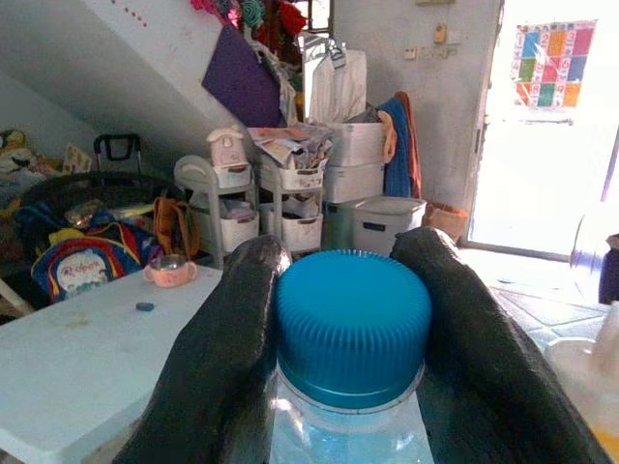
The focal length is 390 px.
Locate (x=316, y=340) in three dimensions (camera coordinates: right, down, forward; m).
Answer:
(0.001, 0.018, 0.064)

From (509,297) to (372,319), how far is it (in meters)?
0.624

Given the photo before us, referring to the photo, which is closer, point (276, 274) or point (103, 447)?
point (276, 274)

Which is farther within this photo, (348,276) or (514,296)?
(514,296)

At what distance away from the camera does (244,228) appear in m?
1.705

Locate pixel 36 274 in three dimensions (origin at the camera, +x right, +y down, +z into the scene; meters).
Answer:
(-0.877, 0.148, 1.255)

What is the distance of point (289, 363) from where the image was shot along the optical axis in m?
0.069

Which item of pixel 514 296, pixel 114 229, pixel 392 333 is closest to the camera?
pixel 392 333

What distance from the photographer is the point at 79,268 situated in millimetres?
1271

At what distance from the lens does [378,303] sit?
0.068 metres

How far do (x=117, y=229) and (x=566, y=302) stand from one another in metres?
1.351

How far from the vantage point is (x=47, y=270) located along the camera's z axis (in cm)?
125.2

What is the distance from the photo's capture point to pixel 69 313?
3.304 feet

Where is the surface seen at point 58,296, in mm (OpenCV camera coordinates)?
(-802, 219, 1250)

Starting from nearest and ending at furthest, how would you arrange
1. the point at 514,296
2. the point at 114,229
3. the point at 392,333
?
the point at 392,333
the point at 514,296
the point at 114,229

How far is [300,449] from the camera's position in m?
0.085

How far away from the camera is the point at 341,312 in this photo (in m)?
0.067

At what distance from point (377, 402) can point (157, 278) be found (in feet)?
3.871

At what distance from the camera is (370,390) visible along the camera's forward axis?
6.6 centimetres

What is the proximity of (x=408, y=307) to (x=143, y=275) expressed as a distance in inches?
50.65

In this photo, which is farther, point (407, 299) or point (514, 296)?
point (514, 296)
